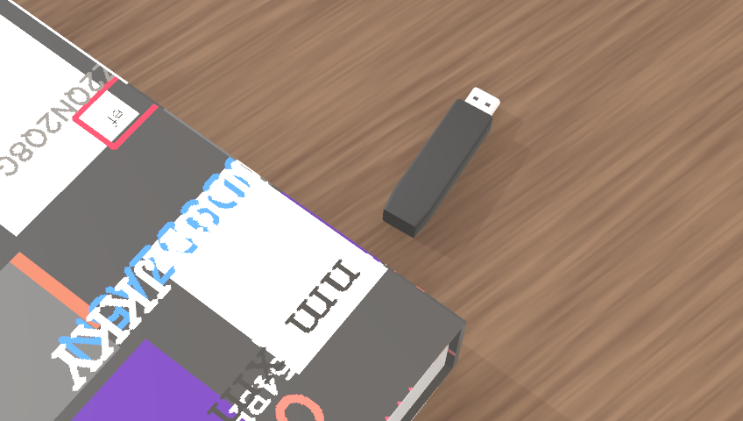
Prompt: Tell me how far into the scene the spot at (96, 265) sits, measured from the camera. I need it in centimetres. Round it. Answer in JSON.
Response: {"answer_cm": 31}

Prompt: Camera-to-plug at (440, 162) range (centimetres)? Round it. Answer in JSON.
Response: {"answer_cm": 35}

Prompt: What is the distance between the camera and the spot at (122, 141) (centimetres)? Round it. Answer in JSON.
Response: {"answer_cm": 33}

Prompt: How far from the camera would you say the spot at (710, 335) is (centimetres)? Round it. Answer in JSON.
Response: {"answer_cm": 34}

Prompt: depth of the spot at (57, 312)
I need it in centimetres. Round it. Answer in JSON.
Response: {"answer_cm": 31}

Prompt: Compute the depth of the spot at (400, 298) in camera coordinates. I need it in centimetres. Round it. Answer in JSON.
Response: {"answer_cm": 31}

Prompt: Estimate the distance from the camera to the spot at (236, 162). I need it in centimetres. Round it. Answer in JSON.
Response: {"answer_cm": 33}

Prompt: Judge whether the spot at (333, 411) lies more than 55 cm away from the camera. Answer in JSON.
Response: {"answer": false}

